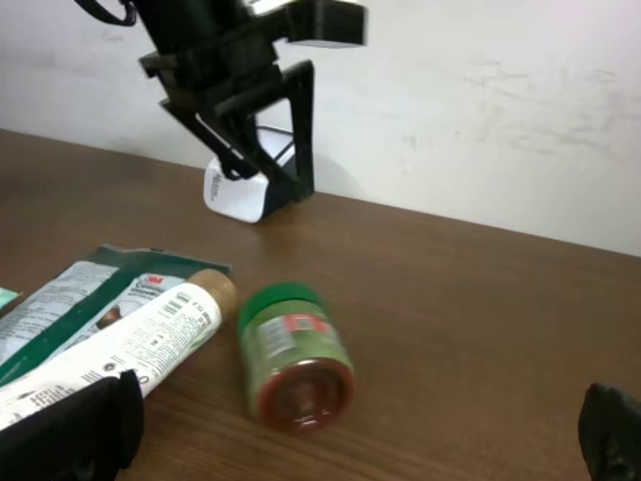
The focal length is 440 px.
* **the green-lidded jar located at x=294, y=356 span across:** 0.061m.
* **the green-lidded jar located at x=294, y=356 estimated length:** 0.097m.
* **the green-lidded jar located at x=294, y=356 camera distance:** 0.258m.
